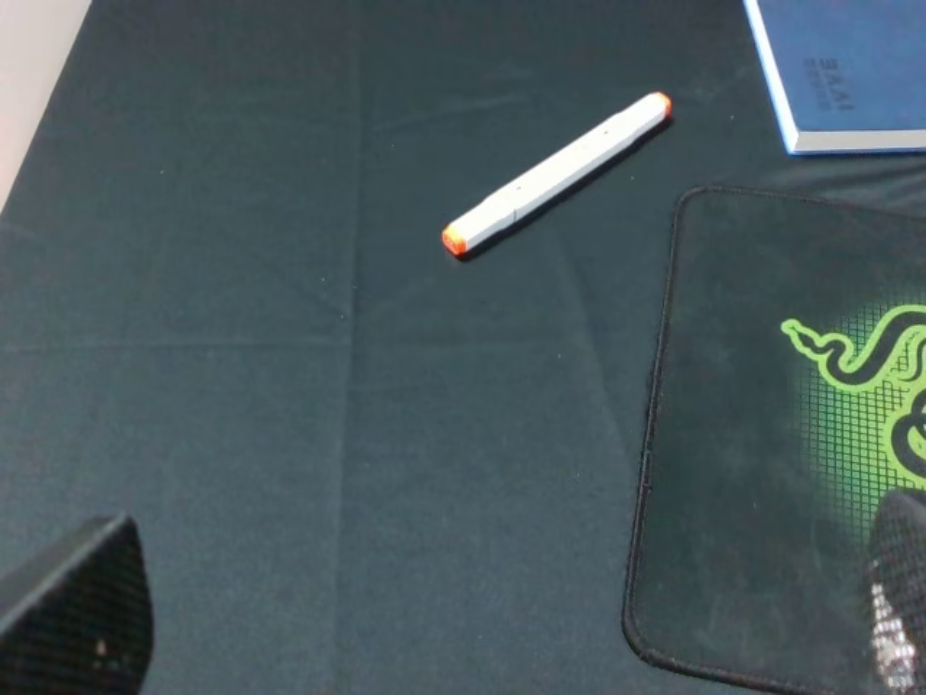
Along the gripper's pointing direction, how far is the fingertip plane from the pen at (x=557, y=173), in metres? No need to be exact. Estimated 0.35 metres.
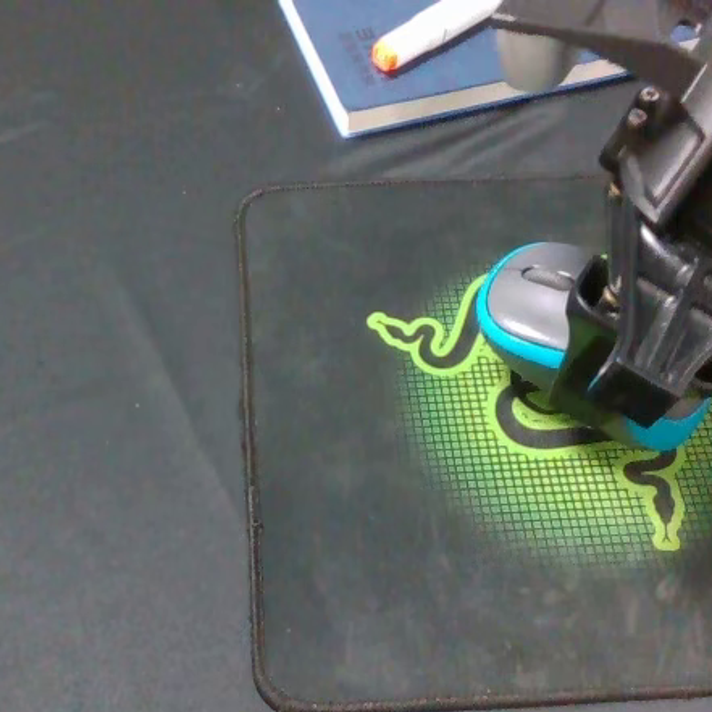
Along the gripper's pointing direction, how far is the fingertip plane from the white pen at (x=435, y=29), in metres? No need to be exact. Estimated 0.42 metres.
